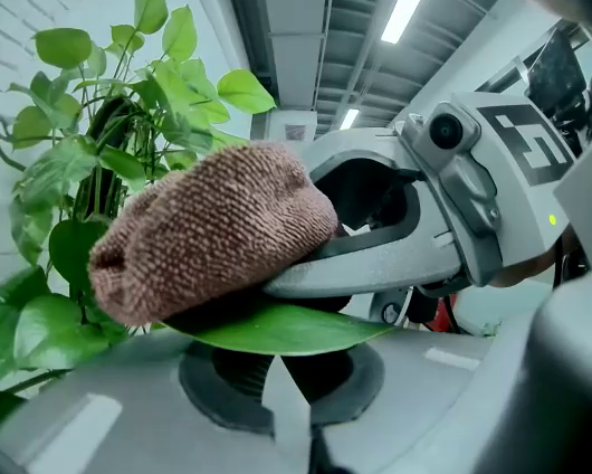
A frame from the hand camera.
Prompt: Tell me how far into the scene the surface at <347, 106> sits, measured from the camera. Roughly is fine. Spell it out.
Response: Eight feet.

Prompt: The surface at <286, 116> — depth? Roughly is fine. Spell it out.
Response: Eight feet.

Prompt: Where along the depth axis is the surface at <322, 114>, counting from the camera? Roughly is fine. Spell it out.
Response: Nine feet.

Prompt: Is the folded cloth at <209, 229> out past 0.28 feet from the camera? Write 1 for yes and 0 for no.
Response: 0

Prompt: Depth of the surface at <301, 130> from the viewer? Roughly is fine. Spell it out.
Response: Eight feet.

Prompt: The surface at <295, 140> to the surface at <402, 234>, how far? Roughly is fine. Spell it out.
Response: Eleven feet.

